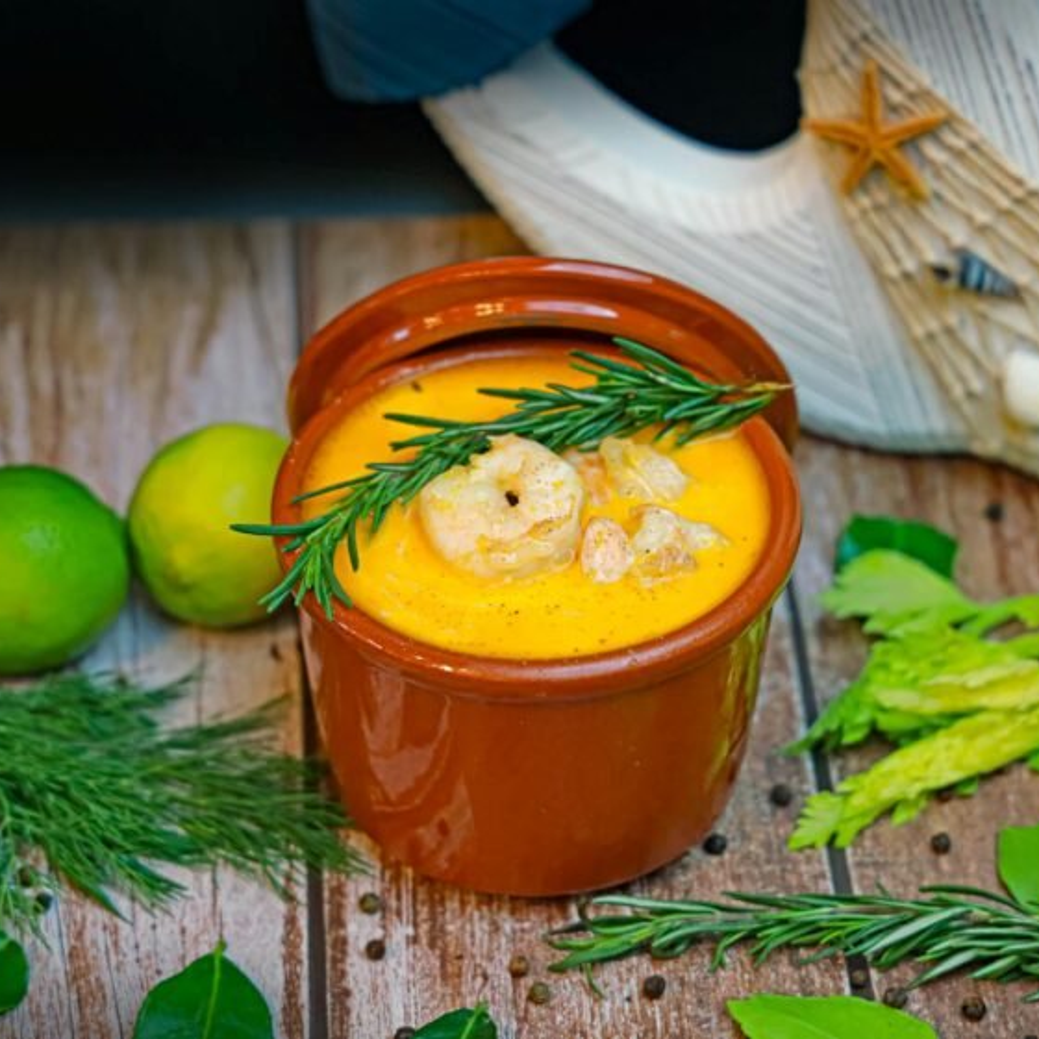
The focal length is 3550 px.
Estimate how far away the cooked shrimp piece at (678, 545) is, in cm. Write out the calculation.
Endpoints: (631, 542), (725, 542)
Physical size ≈ 2.0 cm
Size in pixels = 725 - 631 = 94 px
Distance = focal length * physical size / size in pixels = 3550 * 2.0 / 94 = 75.5 cm
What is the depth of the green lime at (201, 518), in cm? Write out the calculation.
Endpoints: (214, 423), (214, 628)
Physical size ≈ 4.8 cm
Size in pixels = 628 - 423 = 205 px
Distance = focal length * physical size / size in pixels = 3550 * 4.8 / 205 = 83.1 cm
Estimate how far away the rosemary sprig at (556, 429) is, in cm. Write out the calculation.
Endpoints: (270, 610), (765, 384)
Physical size ≈ 11.8 cm
Size in pixels = sqrt((765 - 270)^2 + (610 - 384)^2) = 544 px
Distance = focal length * physical size / size in pixels = 3550 * 11.8 / 544 = 77.0 cm
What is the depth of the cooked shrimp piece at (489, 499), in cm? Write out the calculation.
Endpoints: (415, 505), (584, 505)
Physical size ≈ 3.6 cm
Size in pixels = 584 - 415 = 169 px
Distance = focal length * physical size / size in pixels = 3550 * 3.6 / 169 = 75.6 cm
